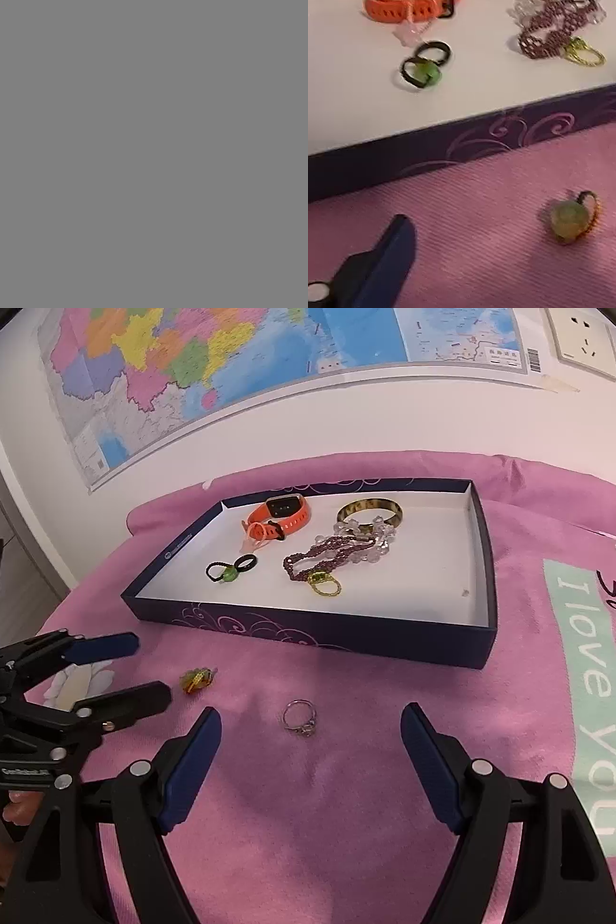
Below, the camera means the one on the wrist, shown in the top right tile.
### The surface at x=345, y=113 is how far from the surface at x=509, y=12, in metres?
0.130 metres

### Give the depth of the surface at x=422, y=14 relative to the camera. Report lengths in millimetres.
227 millimetres

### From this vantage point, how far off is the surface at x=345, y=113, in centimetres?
18.8 centimetres

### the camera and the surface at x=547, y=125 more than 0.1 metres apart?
Yes

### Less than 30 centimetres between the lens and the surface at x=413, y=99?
Yes

